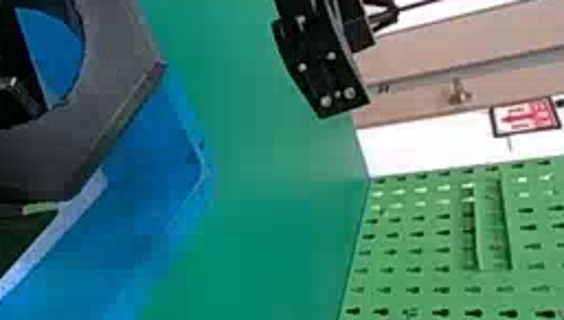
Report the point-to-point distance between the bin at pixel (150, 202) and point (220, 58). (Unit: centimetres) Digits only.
30.8
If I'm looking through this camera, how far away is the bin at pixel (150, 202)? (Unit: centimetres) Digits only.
34.8
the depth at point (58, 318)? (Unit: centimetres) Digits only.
26.1
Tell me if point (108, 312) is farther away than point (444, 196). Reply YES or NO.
NO
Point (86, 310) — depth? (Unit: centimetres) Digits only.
26.3
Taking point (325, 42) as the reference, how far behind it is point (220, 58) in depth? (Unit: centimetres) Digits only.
28.3
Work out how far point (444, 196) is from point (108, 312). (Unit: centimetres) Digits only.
90.5
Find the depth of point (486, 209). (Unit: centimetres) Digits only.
96.6
